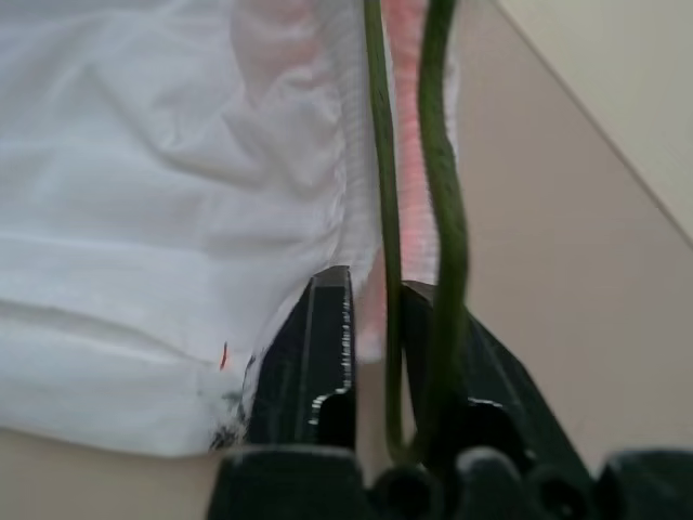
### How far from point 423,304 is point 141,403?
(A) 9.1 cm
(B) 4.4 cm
A

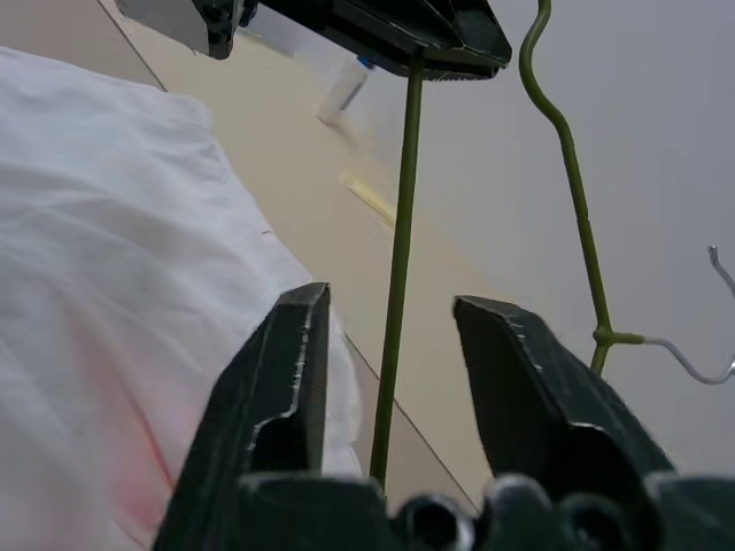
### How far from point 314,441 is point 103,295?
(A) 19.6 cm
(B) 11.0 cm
A

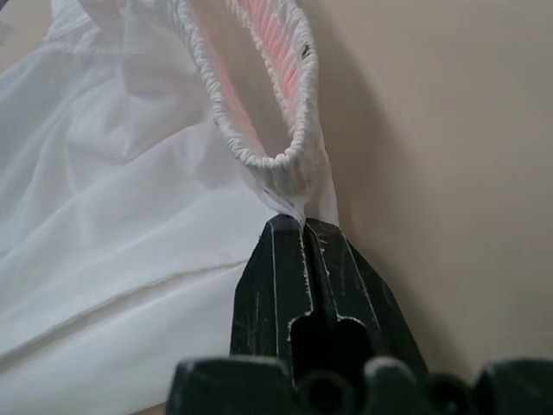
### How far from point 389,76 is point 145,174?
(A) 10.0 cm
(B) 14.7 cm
A

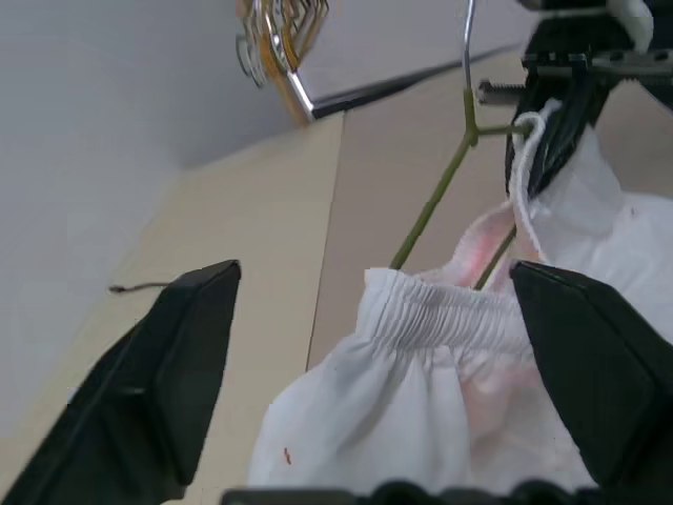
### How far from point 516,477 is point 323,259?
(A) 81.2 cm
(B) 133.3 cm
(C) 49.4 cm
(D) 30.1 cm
D

